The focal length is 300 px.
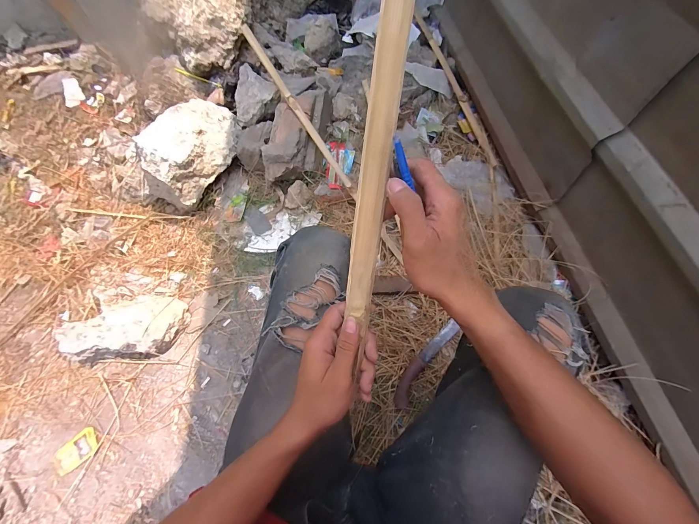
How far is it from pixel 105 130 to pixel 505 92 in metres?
1.429

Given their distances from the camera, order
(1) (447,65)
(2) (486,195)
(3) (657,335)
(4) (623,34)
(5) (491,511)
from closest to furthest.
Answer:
1. (5) (491,511)
2. (4) (623,34)
3. (3) (657,335)
4. (2) (486,195)
5. (1) (447,65)

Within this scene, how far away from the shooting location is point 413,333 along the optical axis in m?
0.824

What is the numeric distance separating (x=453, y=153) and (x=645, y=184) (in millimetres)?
563

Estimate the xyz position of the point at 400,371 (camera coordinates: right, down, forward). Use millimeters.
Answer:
(134, 285, 787)

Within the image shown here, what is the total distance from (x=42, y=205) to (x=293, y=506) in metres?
1.246

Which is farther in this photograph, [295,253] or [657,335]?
[657,335]

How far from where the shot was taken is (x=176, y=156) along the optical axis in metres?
0.837

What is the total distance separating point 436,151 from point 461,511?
3.293 feet

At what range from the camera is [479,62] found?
108.0 cm

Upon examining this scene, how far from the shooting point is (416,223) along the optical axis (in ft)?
0.811

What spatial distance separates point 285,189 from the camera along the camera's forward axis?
3.284 ft

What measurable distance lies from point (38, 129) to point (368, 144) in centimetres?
151.5

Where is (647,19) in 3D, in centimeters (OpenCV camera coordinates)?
(53.5, -43.5, 54.1)

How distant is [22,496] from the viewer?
2.360 feet

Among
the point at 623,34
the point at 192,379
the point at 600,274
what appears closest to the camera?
the point at 623,34

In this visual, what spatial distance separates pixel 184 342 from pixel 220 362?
130 millimetres

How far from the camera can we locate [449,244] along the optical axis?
0.254m

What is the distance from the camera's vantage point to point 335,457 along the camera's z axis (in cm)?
44.6

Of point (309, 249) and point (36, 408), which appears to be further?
point (36, 408)

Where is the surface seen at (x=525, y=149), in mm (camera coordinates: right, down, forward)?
(539, -345, 923)

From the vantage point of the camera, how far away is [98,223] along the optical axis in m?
0.987
